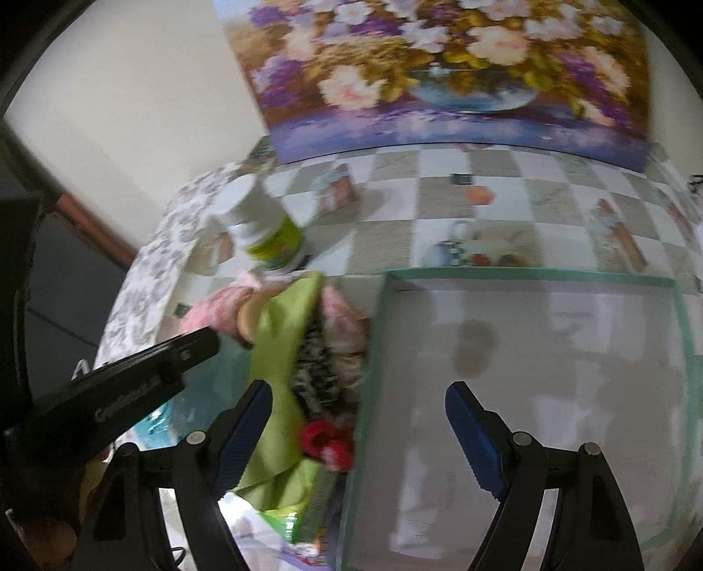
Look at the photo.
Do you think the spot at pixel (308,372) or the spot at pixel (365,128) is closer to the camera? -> The spot at pixel (308,372)
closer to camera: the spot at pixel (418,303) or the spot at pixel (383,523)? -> The spot at pixel (383,523)
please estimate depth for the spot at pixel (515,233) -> 8.3 in
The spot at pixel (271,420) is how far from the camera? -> 6.0 in
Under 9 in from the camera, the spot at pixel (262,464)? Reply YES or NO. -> YES
